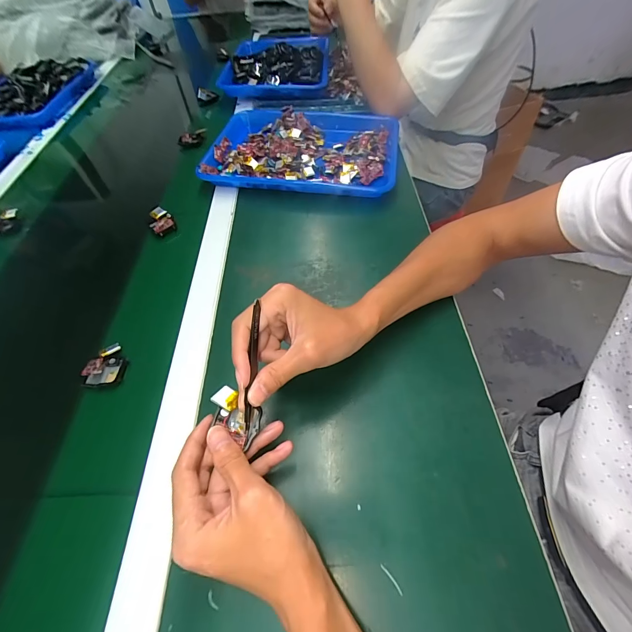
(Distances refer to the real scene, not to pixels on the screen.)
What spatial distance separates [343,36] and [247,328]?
0.857m

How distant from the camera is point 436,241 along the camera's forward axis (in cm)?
38.5

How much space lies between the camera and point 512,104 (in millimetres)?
1142

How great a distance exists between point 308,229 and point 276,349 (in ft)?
0.851

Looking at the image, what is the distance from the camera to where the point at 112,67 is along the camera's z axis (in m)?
0.938

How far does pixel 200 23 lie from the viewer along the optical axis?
1410 millimetres

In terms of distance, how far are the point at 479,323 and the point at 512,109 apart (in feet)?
2.520

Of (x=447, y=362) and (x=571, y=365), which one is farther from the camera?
(x=571, y=365)

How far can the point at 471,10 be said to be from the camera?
0.536 metres

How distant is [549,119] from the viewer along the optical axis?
1979mm

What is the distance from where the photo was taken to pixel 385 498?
284mm

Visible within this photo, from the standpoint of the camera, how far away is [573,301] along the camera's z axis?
118.8cm

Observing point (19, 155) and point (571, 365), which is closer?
point (19, 155)

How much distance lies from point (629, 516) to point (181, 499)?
0.361 m

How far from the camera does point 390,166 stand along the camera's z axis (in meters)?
0.550

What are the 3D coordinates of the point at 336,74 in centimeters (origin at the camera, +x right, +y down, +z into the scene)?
(4.8, -56.7, 76.3)

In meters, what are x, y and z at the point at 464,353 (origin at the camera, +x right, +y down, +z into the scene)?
(0.166, 0.042, 0.365)

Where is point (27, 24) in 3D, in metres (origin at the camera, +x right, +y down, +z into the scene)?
(-0.763, -0.771, 0.861)

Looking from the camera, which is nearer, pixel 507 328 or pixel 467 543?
pixel 467 543

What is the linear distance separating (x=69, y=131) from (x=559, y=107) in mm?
2899

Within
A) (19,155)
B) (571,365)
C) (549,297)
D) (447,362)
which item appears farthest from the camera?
(549,297)

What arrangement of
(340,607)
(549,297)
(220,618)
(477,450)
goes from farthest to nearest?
(549,297), (477,450), (220,618), (340,607)

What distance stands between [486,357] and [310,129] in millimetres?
914
